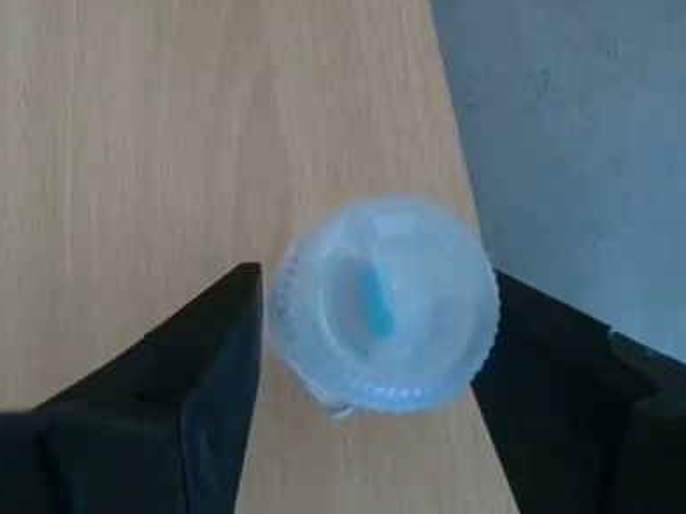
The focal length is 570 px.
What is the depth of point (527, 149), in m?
1.229
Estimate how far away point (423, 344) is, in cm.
8.2
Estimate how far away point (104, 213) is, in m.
0.137
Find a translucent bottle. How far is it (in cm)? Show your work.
Position in the image: (385, 295)
Edge pixels: (303, 380), (475, 238)
Size in the image = sqrt((475 - 303)**2 + (380 - 238)**2) = 223 px
Actual size ~ 3.4 cm
Distance from the camera = focal length * actual size / size in the image = 570 * 3.4 / 223 = 8.7 cm
